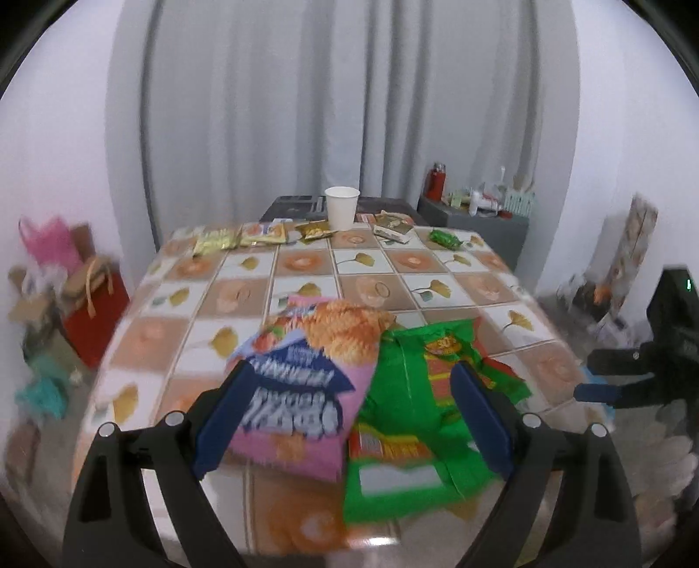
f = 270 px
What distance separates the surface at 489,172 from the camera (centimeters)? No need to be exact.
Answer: ~128 centimeters
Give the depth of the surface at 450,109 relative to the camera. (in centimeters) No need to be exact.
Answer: ~103 centimeters
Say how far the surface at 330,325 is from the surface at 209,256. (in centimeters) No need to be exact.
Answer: ~32 centimeters
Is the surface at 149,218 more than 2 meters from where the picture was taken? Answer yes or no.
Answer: No
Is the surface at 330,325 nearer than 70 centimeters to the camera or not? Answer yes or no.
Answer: Yes
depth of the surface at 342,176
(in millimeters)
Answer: ~1074 millimeters
